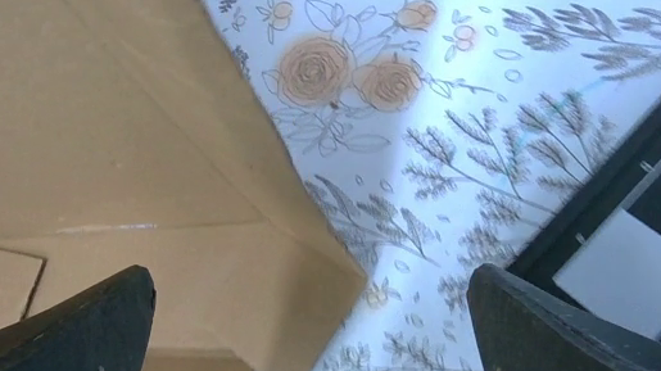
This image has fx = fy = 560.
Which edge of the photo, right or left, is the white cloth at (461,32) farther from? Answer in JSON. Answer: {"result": "left"}
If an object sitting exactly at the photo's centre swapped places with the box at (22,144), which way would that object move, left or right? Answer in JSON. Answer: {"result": "left"}
